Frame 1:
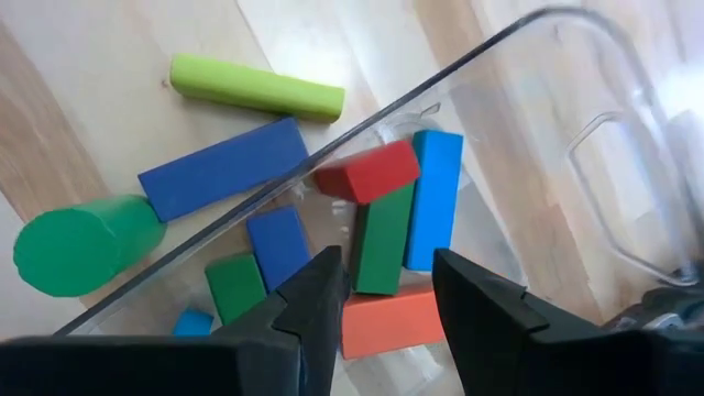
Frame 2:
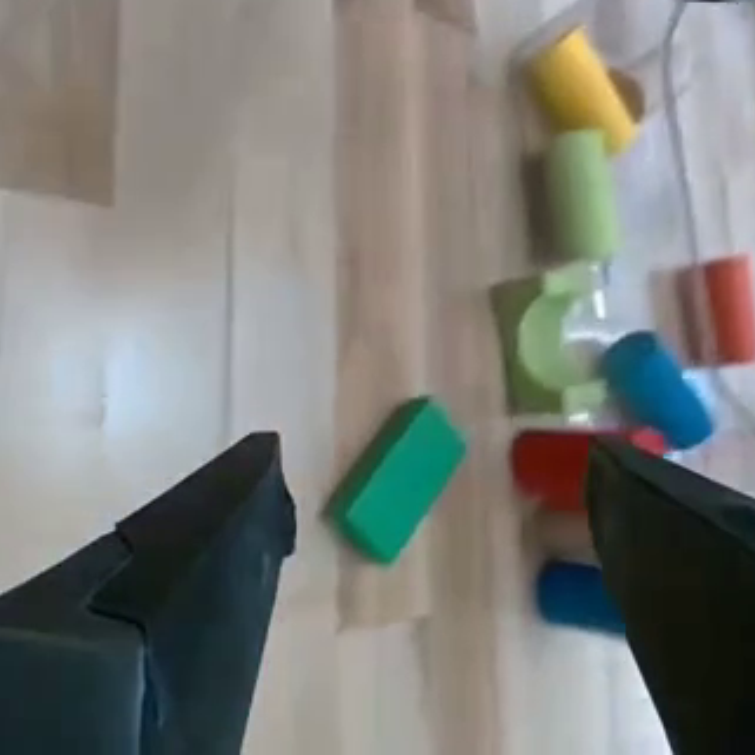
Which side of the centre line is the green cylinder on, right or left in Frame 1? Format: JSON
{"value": "left"}
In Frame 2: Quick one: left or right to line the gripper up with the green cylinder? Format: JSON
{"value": "right"}
